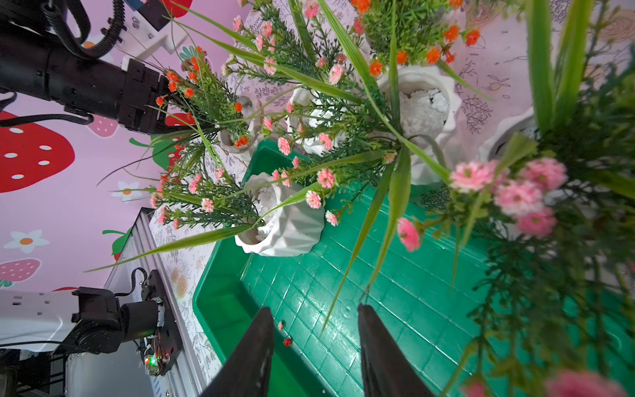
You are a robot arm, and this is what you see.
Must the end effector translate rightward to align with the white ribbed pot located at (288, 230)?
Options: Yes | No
No
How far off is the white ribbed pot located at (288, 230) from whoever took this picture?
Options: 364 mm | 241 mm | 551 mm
241 mm
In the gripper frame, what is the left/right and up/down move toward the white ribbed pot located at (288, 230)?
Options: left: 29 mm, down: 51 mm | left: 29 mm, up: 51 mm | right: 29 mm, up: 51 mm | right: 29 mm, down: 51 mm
left: 29 mm, down: 51 mm
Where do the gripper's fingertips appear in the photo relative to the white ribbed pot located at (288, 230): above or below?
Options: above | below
below
